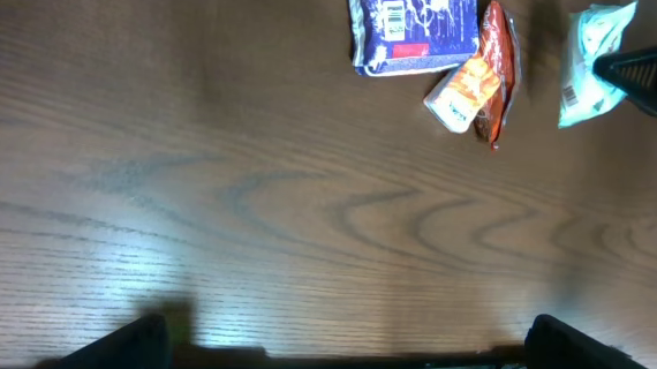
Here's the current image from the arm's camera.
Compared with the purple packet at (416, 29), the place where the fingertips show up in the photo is lower.
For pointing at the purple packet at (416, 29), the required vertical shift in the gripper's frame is up.
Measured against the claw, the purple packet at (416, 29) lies right.
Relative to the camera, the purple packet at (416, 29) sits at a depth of 35 centimeters.
